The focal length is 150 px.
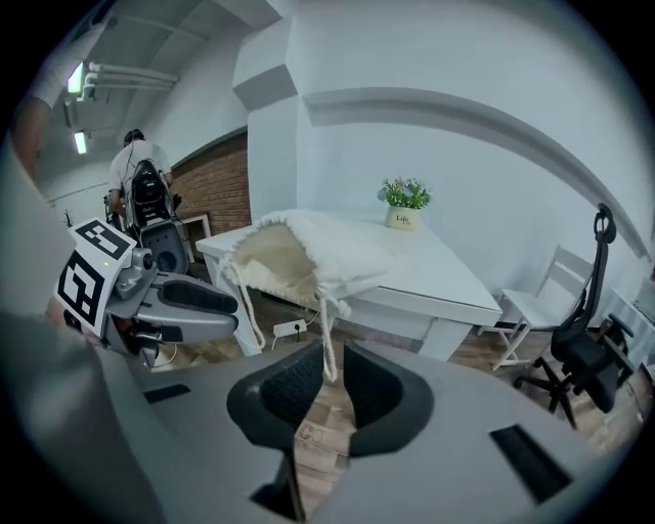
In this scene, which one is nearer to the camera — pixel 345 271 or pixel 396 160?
pixel 345 271

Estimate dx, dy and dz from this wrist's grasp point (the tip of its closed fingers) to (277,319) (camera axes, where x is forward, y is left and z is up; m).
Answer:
(1.053, 0.421, -0.409)

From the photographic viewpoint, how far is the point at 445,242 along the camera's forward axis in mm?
873

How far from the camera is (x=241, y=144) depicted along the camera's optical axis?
1.05 metres

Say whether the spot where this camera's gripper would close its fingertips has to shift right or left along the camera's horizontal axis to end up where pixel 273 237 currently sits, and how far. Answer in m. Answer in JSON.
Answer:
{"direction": "left", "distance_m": 0.058}

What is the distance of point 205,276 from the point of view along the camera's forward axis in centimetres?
174.1

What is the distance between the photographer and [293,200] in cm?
90.4

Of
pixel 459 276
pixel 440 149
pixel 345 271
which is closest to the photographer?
pixel 345 271

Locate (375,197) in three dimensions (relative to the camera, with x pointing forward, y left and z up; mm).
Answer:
(918, -276, 412)

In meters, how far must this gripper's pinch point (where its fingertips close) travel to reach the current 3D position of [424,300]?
0.13

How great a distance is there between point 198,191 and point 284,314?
5.847ft

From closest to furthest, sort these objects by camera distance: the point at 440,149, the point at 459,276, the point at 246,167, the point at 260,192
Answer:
the point at 459,276 → the point at 440,149 → the point at 260,192 → the point at 246,167

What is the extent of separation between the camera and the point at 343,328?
3.597 feet

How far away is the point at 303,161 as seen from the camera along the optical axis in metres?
0.86

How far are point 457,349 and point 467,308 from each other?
3.884 feet

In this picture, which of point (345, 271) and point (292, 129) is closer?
point (345, 271)

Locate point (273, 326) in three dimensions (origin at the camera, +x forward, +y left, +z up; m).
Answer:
(1.091, 0.439, -0.495)

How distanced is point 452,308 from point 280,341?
104.4 centimetres

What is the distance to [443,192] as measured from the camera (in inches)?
30.42

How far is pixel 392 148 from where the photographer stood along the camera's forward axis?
30.49 inches

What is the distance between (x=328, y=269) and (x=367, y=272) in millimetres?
53

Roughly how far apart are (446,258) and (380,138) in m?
0.89

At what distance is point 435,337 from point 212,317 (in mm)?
273

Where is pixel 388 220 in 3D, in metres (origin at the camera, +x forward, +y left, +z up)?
(0.543, -0.210, 0.154)

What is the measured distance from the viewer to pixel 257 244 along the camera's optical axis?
0.578 feet

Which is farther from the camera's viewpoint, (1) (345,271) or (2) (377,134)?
(2) (377,134)

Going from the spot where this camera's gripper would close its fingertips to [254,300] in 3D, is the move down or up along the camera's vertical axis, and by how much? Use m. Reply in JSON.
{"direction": "down", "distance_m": 0.307}
